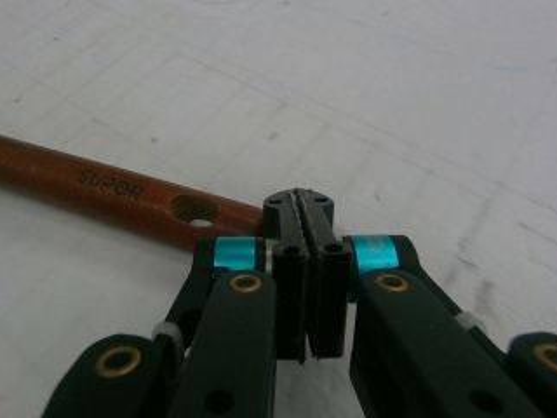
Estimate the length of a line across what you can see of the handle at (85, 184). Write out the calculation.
Real size ≈ 1.7 cm
Opposite edges: (77, 213), (92, 161)
Size in pixels = √((92 − 77)² + (213 − 161)²) = 54 px
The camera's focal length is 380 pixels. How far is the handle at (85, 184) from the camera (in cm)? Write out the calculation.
Depth = focal length × real size ÷ size in pixels = 380 × 1.7 ÷ 54 = 12.0 cm
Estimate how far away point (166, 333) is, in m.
0.065
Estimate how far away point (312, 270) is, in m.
0.078
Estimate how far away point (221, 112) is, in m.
0.147
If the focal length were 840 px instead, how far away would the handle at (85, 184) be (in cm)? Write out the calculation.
Depth = focal length × real size ÷ size in pixels = 840 × 1.7 ÷ 54 = 26.4 cm
